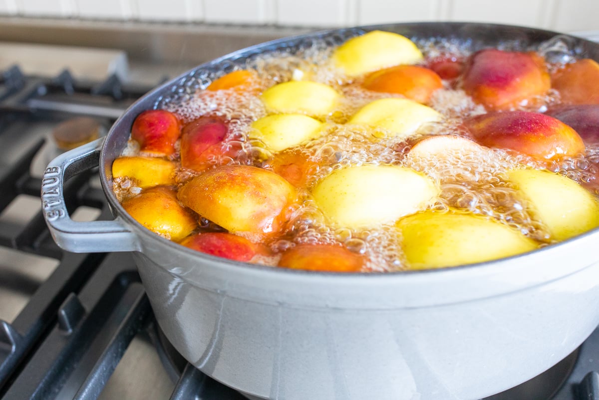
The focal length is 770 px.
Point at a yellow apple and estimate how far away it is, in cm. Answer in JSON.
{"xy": [457, 239], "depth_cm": 39.6}
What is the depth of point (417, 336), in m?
0.367
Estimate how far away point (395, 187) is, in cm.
43.4
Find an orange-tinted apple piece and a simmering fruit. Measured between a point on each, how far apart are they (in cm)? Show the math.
Orange-tinted apple piece: at (240, 198), depth ≈ 42.5 cm
Simmering fruit: at (526, 134), depth ≈ 46.7 cm
Gap across the image ≈ 17.4 cm
Depth gap = 46.7 − 42.5 = 4.2 cm
Total distance = √(gap across the image² + depth gap²) = √(17.4² + 4.2²) = 17.9 cm
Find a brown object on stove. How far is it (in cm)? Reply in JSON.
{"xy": [76, 132], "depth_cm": 72.2}
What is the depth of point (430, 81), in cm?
54.2
